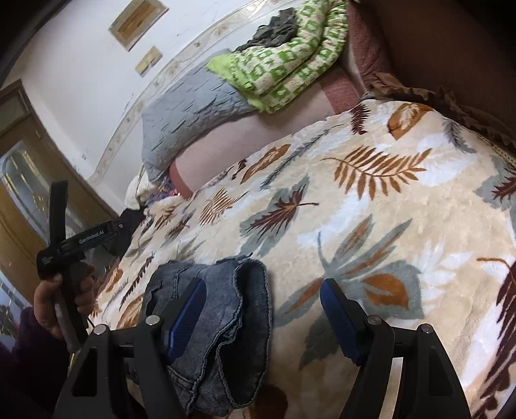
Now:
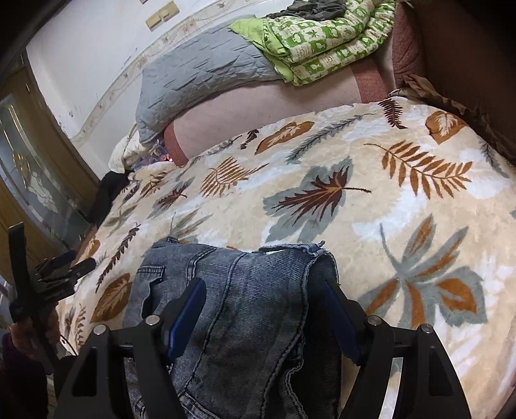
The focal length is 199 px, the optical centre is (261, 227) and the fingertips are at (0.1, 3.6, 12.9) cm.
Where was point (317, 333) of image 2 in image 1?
[250, 320]
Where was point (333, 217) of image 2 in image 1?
[285, 231]
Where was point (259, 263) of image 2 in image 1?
[211, 271]
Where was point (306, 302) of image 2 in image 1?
[239, 296]
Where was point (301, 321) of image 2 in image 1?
[237, 310]
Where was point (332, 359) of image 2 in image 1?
[261, 340]
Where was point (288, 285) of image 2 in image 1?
[228, 285]
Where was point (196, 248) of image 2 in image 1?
[182, 265]
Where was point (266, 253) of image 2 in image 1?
[218, 264]
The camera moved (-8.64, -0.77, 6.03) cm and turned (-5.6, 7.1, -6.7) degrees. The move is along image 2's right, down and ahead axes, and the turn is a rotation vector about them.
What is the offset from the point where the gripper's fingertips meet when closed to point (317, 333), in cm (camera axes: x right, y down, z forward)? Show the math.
Same point in image 1: (250, 320)
Lens distortion: too large to triangulate
Estimated depth ≈ 13.1 cm
Right of the camera ≈ 4.2 cm
Down from the camera ≈ 8.0 cm
Offset = (right, down, depth) - fingertips = (4.2, 8.0, 13.1) - (0.1, 3.6, 12.9) = (4.1, 4.4, 0.2) cm
Would closing now pinch that exact spot? no
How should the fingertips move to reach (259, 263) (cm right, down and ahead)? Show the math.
Same point in image 1: (211, 271)
Lens distortion: small
With the camera's turn undone = (211, 271) rotated by (5.6, -7.1, 6.7) degrees = (181, 245)
Disparity in x = 181 - 259 = -78 px
Pixels from centre = 181 - 261 = -80 px
Depth = (focal length × move right - pixels from centre × move ahead) / disparity = (199 × (-8.64) - (-80) × 6.03) / (-78) = (-1719.36 - (-482.4)) / (-78) = -1236.96 / (-78) = 15.9 cm
Right of the camera = (x - centre x) × depth / focal length = (259 - 261) × 15.9 / 199 = -0.2 cm
Down from the camera = (y - centre y) × depth / focal length = (263 - 227) × 15.9 / 199 = 2.9 cm
Offset = (right, down, depth) - fingertips = (-0.2, 2.9, 15.9) - (0.1, 3.6, 12.9) = (-0.3, -0.7, 3.0) cm
Would closing now pinch that exact spot? no
